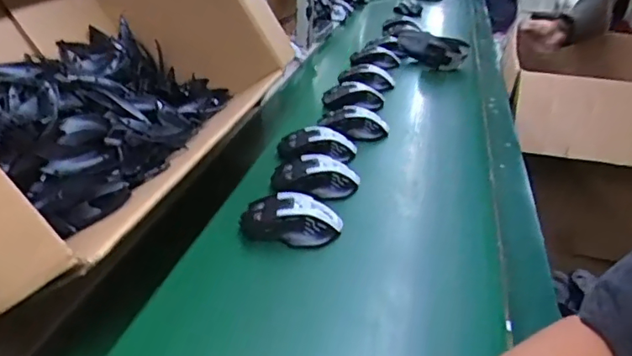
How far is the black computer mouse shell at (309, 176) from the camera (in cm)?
70.4
